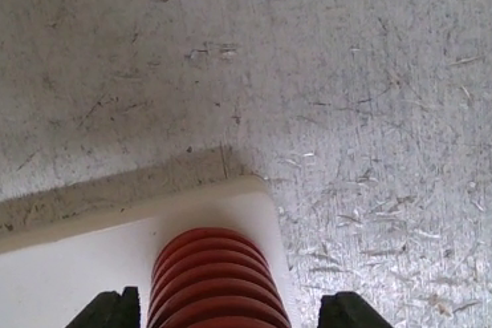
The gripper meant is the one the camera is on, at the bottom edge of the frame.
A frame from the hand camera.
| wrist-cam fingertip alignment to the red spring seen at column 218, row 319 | Left by 0.3 cm, then up by 0.8 cm |
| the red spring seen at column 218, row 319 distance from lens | 8.6 cm |
